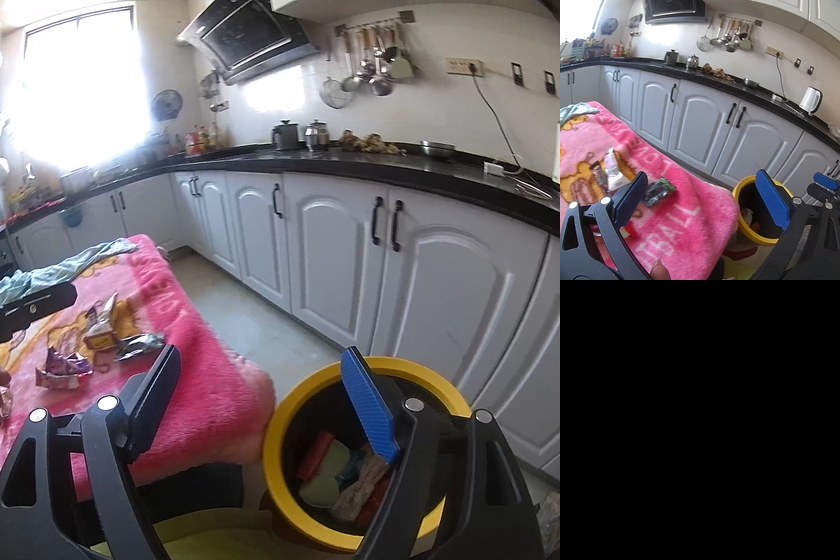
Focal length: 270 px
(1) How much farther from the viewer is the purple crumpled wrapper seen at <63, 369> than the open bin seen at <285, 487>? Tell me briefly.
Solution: 57 mm more distance.
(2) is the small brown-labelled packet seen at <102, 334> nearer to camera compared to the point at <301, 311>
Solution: Yep.
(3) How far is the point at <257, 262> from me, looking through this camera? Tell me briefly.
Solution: The camera is 1212 mm from the point at <257, 262>.
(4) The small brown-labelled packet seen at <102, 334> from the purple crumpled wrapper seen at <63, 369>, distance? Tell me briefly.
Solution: My estimate is 87 mm.
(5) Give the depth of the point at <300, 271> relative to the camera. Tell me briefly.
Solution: Estimated at 976 mm.
